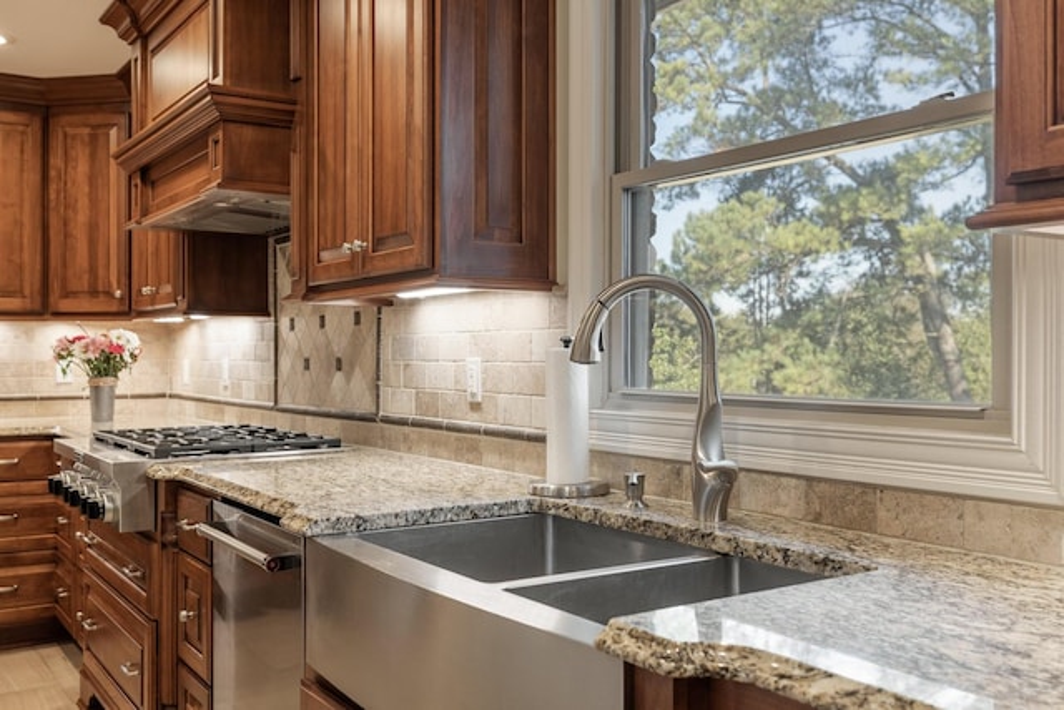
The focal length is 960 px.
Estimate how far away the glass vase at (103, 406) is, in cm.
419.5
